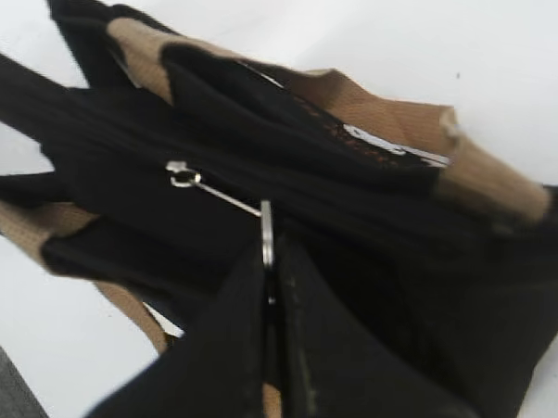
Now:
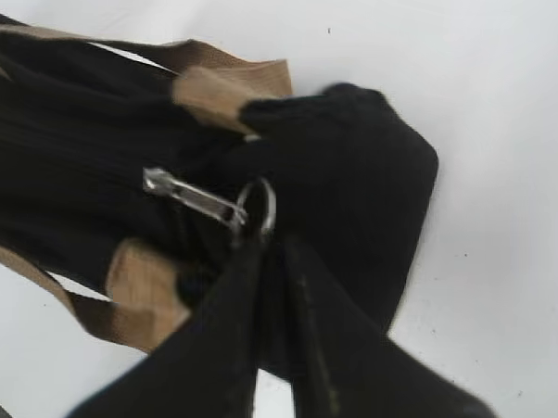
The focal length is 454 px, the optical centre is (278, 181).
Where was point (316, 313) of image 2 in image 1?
on the gripper
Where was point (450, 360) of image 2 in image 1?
out of view
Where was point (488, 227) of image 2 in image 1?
out of view
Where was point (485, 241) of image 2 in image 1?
out of view
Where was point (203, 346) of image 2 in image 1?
on the gripper
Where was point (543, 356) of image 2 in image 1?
out of view
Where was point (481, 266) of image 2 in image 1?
out of view
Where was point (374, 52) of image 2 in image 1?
[510, 102]
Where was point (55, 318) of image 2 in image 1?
[113, 331]
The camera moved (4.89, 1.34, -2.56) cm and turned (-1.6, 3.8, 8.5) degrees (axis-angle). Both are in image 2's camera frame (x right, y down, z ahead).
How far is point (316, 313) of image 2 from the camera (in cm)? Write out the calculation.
Same point in image 1: it moves with the camera, so can't triangulate
Depth ≈ 8.3 cm
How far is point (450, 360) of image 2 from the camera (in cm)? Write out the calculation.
Same point in image 1: out of view, so can't triangulate
Depth ≈ 27.3 cm
